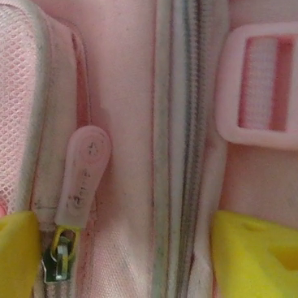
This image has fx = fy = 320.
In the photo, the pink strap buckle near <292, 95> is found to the right of the gripper.
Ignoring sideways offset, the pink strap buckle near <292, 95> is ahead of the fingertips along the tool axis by 8mm.
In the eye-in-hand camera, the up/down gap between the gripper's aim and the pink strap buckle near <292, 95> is 38mm up.
